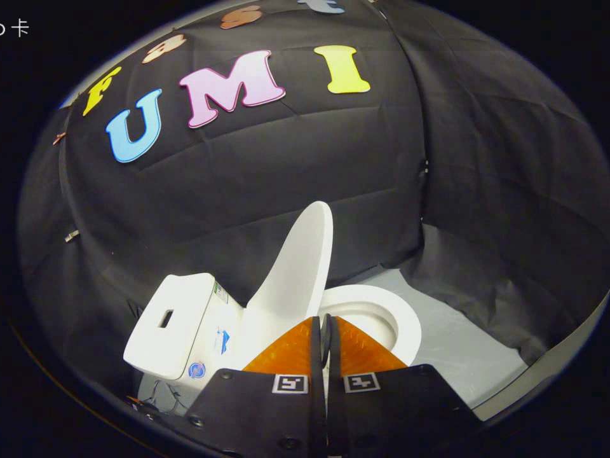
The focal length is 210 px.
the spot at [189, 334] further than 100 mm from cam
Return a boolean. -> True
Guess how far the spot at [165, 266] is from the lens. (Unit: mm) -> Approximately 811 mm
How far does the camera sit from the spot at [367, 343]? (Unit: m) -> Approximately 0.092 m
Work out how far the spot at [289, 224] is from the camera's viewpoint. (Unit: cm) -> Approximately 81.3 cm
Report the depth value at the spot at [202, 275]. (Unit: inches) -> Approximately 21.1 in
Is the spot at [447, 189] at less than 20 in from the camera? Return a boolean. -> False
